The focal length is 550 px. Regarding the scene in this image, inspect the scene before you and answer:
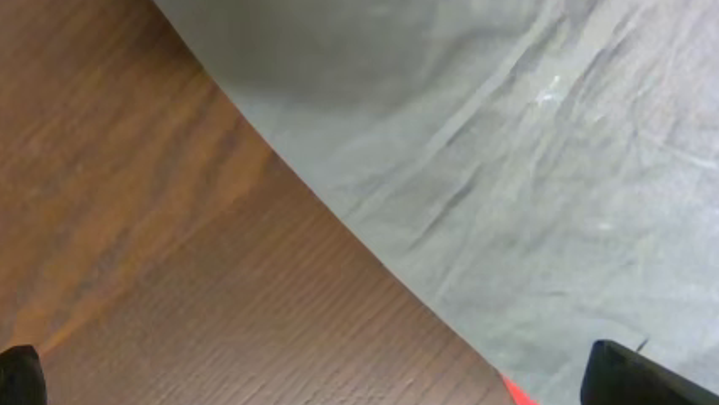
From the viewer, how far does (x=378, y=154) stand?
0.800 ft

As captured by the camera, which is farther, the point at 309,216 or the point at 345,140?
the point at 309,216

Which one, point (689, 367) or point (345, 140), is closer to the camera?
point (345, 140)

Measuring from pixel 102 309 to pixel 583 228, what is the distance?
22.7 cm

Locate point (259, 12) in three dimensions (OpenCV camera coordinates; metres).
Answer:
(-0.047, -0.088, 0.248)

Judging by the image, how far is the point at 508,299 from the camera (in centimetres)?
25.0

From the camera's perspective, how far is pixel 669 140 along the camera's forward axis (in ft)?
0.87

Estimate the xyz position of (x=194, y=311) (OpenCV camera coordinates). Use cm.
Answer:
(-7.9, 5.2, 25.9)

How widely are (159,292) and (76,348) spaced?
47 millimetres

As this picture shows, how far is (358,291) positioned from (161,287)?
0.314 feet

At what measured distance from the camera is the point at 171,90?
10.39 inches

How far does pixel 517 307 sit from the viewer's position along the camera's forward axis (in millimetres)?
251

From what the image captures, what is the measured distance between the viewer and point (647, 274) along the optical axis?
0.858 ft

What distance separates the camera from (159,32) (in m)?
0.27

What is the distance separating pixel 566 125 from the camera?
255 millimetres

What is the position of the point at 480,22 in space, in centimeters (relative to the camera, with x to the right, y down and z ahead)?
(5.4, -8.1, 24.8)

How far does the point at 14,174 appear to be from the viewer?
0.825ft

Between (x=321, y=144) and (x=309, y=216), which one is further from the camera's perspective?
(x=309, y=216)

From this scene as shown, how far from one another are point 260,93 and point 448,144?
0.287 feet

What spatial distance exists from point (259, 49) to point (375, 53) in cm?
5.3
